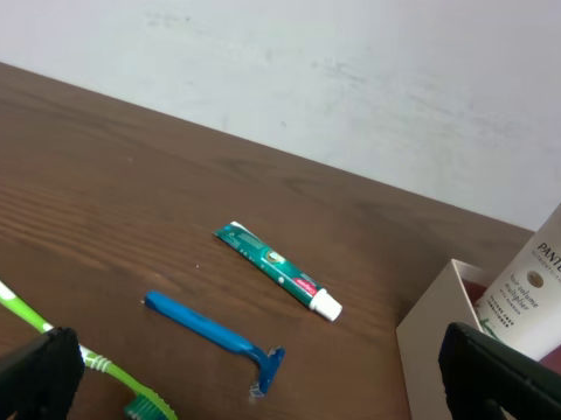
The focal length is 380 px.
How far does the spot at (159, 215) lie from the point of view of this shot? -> 15.3 inches
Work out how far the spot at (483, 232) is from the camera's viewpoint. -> 24.3 inches
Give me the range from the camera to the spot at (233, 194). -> 18.4 inches
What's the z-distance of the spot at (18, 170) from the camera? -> 14.5 inches
